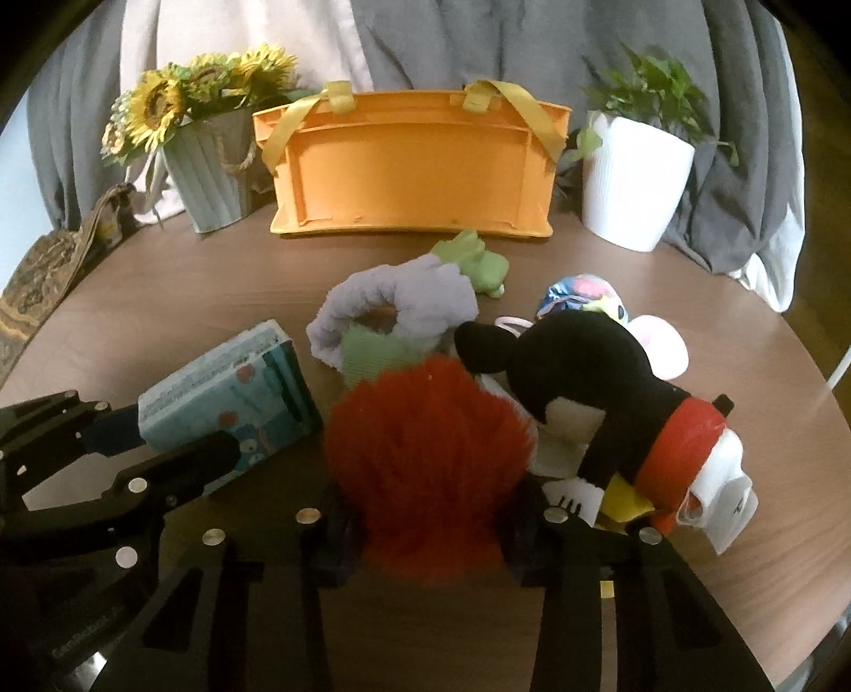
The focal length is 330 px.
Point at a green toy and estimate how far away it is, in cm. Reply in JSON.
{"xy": [474, 261], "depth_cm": 20.3}
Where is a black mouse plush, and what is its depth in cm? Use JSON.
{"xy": [585, 384], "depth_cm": 10.7}
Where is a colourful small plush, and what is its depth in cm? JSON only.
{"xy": [580, 293], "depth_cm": 16.6}
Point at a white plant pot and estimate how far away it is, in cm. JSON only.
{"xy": [633, 181], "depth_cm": 26.0}
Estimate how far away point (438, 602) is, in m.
0.096
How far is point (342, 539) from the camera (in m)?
0.067
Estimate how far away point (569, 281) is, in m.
0.179
